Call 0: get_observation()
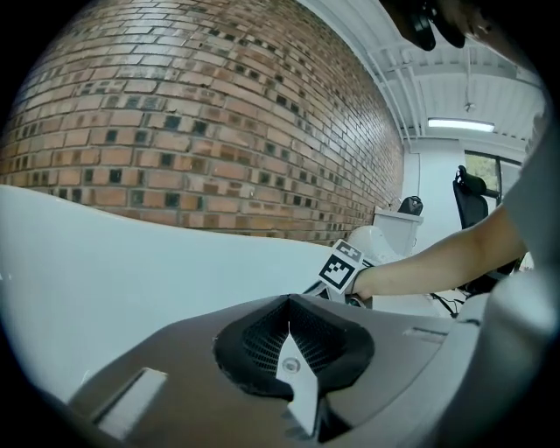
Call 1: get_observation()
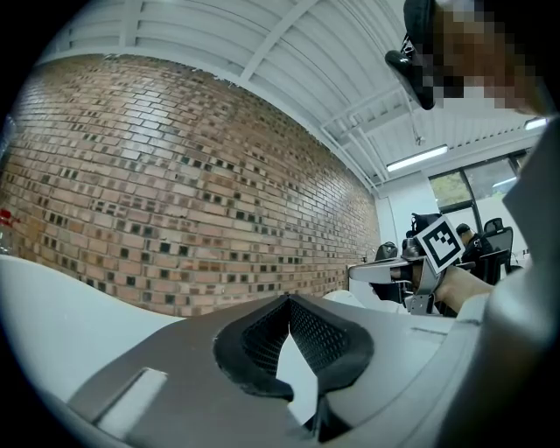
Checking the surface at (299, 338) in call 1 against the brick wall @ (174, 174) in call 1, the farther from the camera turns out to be the brick wall @ (174, 174) in call 1.
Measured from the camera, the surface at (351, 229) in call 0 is 98.5 cm away.
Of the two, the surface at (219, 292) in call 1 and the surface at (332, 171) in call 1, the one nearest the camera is the surface at (219, 292) in call 1.
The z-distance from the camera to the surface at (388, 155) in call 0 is 128.6 cm.
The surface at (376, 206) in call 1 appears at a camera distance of 276.6 cm.
